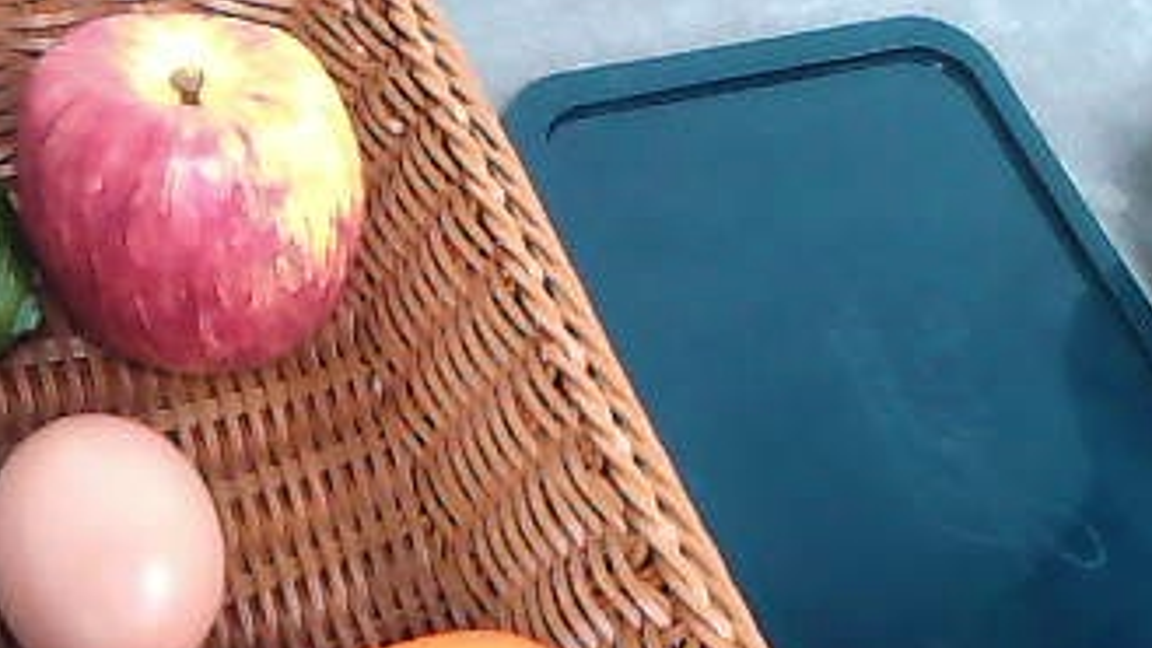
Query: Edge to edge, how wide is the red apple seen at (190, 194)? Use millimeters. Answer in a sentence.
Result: The width across the red apple seen at (190, 194) works out to 68 mm.
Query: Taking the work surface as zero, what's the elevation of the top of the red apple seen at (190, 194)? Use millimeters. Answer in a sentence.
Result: Measured up from the work surface, the highest point of the red apple seen at (190, 194) is at 83 mm.
